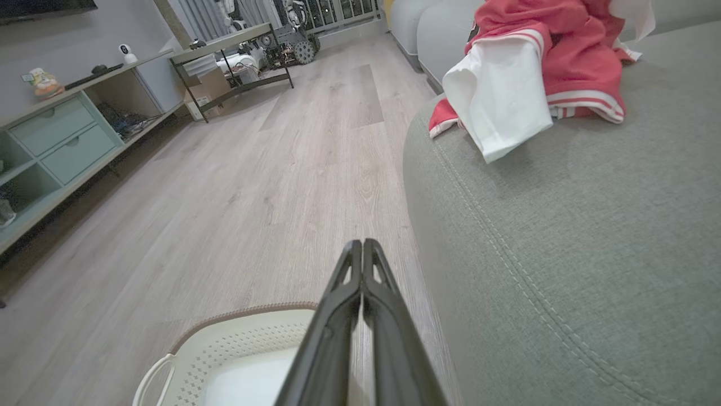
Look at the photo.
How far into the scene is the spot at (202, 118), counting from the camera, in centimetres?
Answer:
220.8
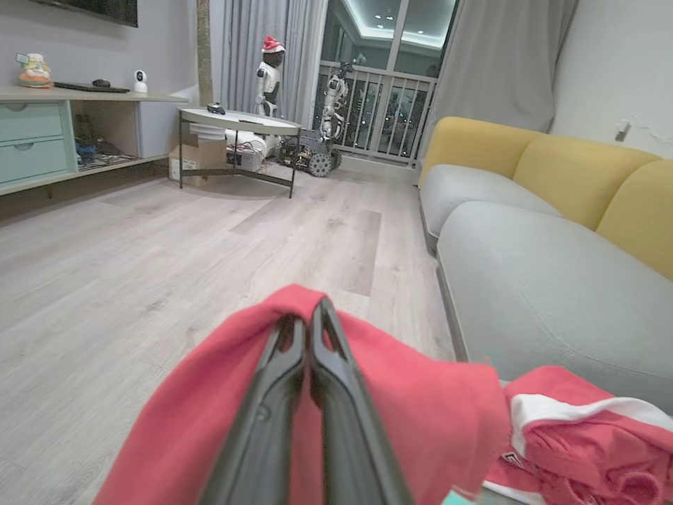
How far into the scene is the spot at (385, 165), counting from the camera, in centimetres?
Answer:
374.6
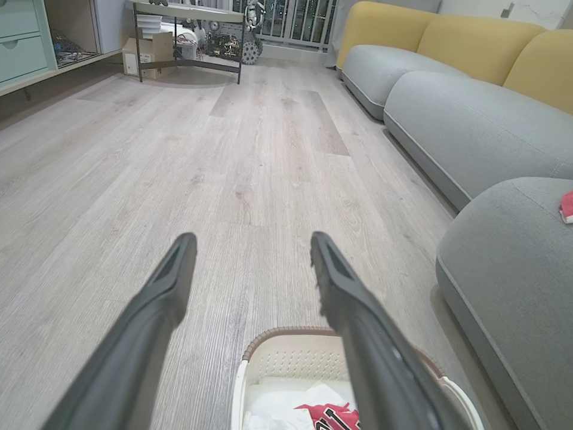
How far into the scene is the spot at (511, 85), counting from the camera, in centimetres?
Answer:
162.2
